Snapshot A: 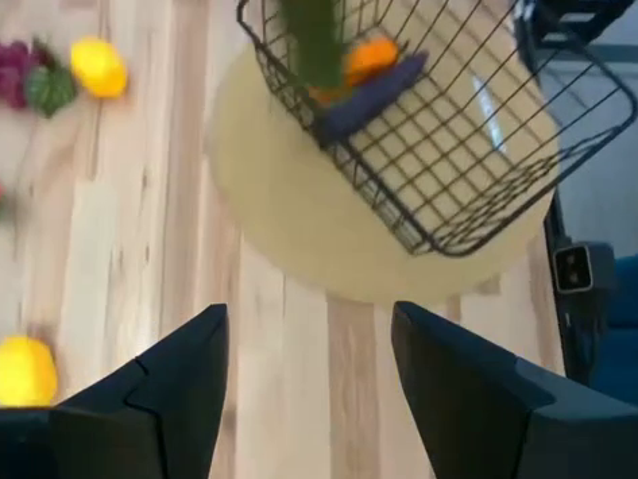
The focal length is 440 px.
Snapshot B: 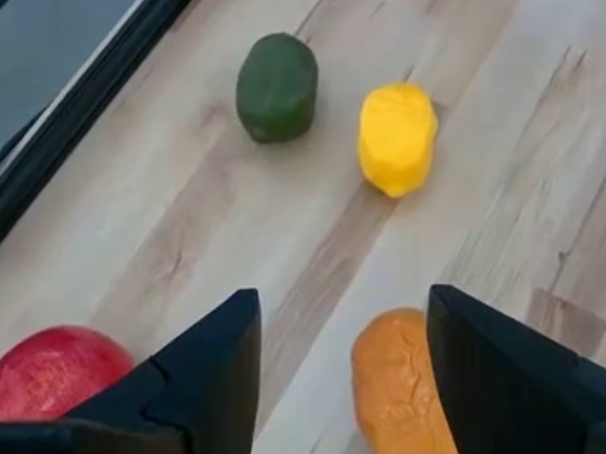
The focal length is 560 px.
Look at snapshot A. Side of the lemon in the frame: left.
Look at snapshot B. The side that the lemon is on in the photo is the right.
